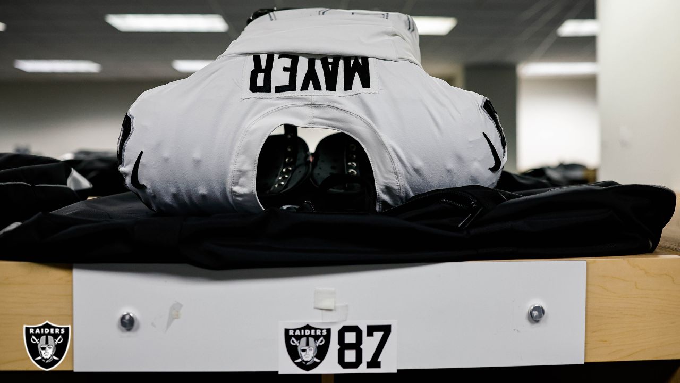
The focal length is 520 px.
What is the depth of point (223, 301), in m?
0.632
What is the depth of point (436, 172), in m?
0.717
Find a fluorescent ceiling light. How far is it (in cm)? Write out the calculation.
Position in the image: (168, 22)
Opposite edges: (104, 18), (228, 25)
Size in the image = √((228 - 104)² + (25 - 18)²) = 124 px
Physical size ≈ 103.8 cm
Depth = focal length · physical size / size in the image = 520 · 103.8 / 124 = 435.3 cm
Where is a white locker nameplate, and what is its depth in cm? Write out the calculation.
Position in the image: (362, 293)
Opposite edges: (76, 313), (582, 309)
Size in the image = √((582 - 76)² + (313 - 309)²) = 506 px
Physical size ≈ 62.6 cm
Depth = focal length · physical size / size in the image = 520 · 62.6 / 506 = 64.3 cm
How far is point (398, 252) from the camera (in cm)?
63.9
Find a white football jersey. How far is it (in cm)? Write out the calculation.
Position in the image: (309, 92)
Opposite edges: (121, 133), (486, 101)
Size in the image = √((486 - 121)² + (133 - 101)²) = 366 px
Physical size ≈ 51.0 cm
Depth = focal length · physical size / size in the image = 520 · 51.0 / 366 = 72.5 cm
